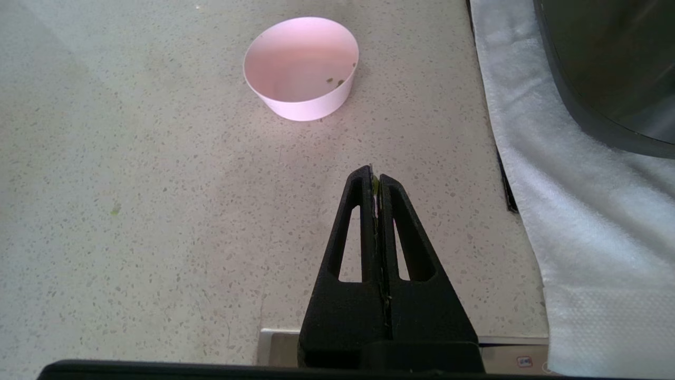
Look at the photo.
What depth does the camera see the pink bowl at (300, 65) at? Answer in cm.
38.3 cm
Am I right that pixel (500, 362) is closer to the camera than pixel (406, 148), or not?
Yep
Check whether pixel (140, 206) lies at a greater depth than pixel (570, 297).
Yep
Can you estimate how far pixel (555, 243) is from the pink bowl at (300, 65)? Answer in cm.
30.6 cm
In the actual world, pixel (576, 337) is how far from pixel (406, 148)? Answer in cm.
20.8 cm
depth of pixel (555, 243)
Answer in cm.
28.6 cm
